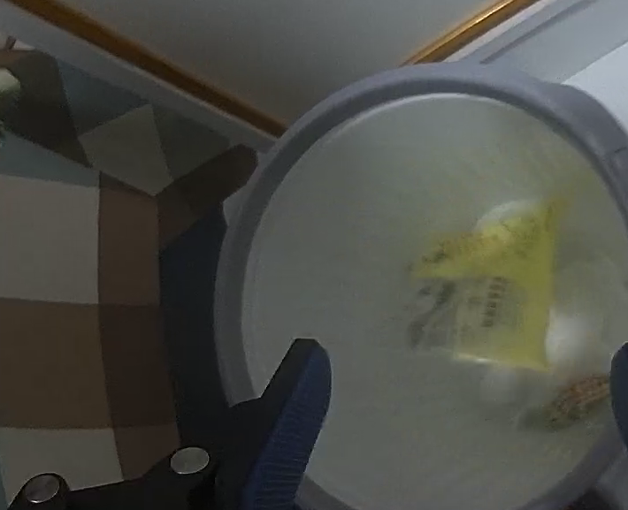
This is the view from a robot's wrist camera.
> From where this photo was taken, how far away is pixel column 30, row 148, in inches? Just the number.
10.8
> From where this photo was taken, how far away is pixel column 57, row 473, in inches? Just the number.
8.7
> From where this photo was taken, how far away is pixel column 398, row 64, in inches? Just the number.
13.6
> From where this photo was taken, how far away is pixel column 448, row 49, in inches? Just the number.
13.3
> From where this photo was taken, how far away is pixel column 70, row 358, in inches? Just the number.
10.0
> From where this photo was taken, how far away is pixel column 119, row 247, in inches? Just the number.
11.4
